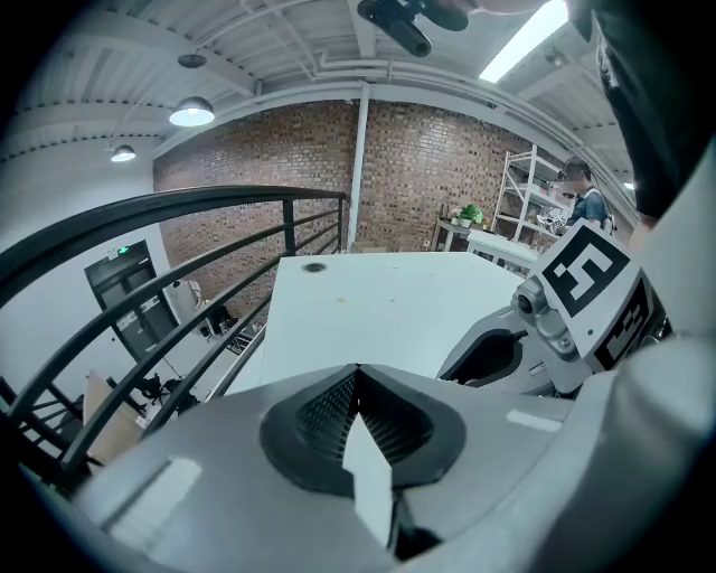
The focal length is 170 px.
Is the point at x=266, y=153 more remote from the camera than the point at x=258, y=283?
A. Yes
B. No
B. No
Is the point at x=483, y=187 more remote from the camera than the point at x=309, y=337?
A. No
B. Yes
B. Yes
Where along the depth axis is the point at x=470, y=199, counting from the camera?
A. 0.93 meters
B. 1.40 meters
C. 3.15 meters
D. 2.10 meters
D. 2.10 meters
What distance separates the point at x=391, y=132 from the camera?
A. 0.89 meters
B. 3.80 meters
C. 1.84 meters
C. 1.84 meters
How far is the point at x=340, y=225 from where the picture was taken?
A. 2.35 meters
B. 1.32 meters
A. 2.35 meters
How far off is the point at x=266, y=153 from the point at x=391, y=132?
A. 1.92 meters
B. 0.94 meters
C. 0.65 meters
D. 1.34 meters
A. 1.92 meters
